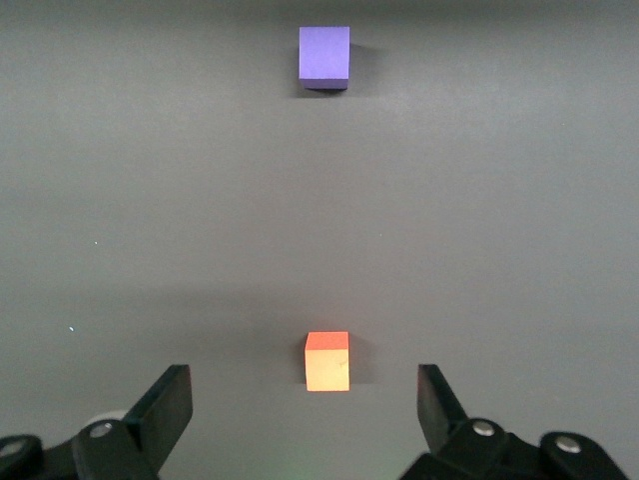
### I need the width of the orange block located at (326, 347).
6.0 cm

